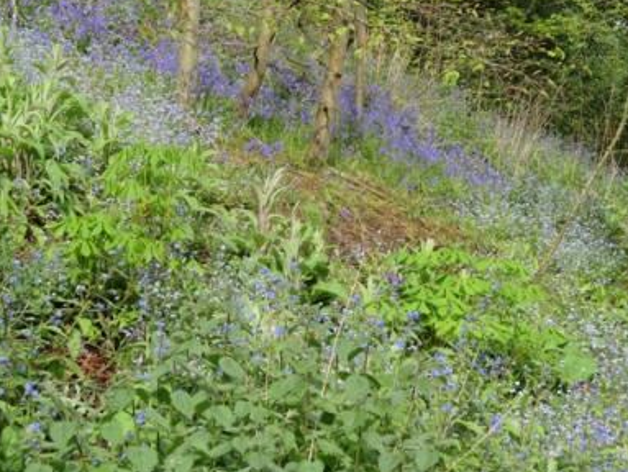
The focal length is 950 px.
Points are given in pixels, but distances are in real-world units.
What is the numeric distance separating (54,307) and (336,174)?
3.40 metres

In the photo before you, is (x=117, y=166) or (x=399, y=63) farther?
(x=399, y=63)

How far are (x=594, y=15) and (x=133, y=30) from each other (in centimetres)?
1137

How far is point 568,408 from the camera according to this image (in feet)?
13.5

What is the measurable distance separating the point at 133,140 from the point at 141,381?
8.40 feet

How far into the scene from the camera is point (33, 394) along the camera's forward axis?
2962 mm

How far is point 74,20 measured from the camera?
7821 millimetres

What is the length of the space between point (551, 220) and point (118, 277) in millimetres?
4887

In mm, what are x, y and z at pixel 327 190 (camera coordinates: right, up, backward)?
(91, 311, -6529)

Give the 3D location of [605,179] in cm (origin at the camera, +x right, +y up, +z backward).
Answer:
(357, 69, -1145)

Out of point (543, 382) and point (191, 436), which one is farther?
point (543, 382)

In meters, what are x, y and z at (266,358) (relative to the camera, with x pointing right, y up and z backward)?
(-0.15, -0.37, -2.93)

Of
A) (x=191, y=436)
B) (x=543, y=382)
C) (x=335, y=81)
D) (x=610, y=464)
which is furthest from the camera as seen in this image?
(x=335, y=81)

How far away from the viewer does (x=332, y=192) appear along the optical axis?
263 inches

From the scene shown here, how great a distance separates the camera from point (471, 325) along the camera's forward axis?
4.44 meters

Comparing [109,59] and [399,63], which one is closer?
[109,59]

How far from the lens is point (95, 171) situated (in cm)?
497

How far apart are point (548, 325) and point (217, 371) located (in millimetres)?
2817

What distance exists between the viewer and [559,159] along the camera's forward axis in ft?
38.5

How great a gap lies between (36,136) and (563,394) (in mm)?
2864

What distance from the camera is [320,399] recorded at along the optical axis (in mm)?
2674

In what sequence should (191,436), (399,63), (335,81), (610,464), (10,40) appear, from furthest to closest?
(399,63) > (335,81) > (10,40) > (610,464) > (191,436)

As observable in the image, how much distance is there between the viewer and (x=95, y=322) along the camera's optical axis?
4.25m
